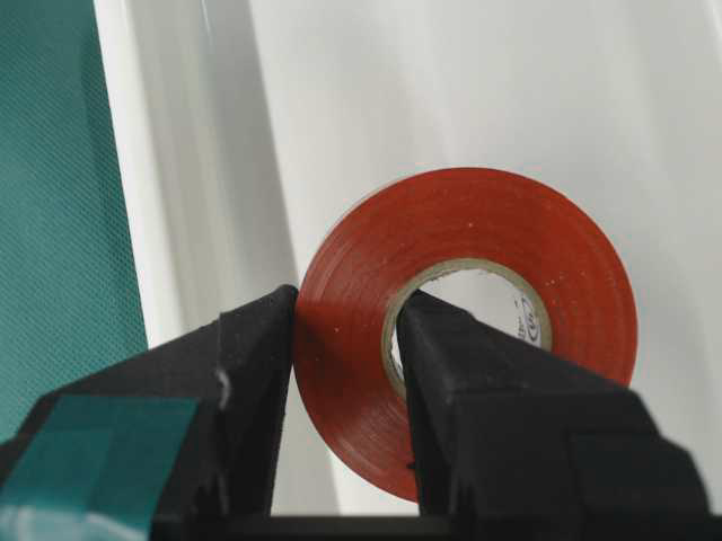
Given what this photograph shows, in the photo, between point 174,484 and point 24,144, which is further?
point 24,144

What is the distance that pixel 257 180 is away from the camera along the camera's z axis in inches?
8.76

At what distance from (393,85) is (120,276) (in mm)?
102

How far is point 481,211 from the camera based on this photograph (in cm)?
14.9

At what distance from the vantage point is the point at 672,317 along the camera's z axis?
0.773ft

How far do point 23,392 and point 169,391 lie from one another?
0.14 m

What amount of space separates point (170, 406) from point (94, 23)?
17.6cm

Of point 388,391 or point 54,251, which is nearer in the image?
point 388,391

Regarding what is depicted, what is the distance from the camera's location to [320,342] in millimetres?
147

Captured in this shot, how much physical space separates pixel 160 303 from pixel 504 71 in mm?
136

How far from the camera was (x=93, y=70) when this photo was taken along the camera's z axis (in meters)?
0.22

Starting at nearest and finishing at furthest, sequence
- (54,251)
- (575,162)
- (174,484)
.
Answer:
(174,484)
(54,251)
(575,162)

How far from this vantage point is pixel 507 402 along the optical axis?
87mm

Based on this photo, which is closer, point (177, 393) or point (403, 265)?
point (177, 393)

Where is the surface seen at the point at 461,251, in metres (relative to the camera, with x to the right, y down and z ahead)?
(0.021, -0.006, 0.149)

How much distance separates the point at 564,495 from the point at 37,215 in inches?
7.20

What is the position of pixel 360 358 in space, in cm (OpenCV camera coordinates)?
(0.1, 1.6, 14.7)

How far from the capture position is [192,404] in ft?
0.28

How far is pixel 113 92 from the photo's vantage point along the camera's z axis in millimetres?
181

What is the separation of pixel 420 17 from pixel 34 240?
137mm

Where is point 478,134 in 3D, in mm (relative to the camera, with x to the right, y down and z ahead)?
(39, -47, 234)

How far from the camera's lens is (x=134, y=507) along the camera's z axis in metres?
0.08

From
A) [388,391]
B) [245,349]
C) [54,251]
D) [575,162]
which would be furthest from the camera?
[575,162]
